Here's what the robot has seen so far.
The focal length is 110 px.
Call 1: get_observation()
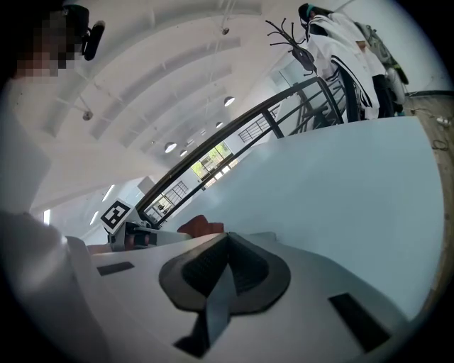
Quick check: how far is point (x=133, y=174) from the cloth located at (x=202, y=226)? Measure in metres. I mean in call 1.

5.2

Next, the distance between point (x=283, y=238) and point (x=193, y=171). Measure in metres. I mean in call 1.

6.8

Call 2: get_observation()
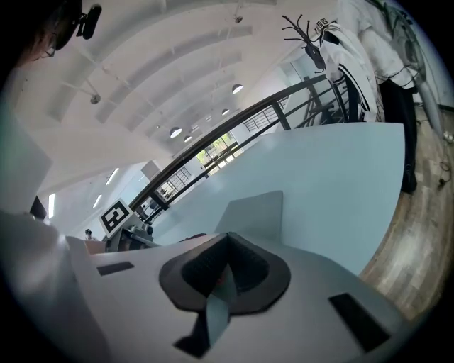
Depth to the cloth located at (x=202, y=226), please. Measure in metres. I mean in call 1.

0.2

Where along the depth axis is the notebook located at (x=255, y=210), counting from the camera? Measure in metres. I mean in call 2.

0.2

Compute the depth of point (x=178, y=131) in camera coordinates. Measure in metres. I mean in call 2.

3.8

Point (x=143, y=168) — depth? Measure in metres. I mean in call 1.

4.3

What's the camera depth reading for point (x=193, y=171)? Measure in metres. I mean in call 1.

6.5

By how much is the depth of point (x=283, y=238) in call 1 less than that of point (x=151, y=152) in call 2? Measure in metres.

4.5

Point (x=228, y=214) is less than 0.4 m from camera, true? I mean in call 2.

Yes

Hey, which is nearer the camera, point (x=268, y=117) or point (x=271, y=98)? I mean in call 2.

point (x=271, y=98)

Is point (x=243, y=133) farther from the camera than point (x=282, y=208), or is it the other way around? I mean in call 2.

point (x=243, y=133)

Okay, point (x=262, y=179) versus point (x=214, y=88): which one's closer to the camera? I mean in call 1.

point (x=262, y=179)

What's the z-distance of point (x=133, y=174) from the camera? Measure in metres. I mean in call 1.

3.7

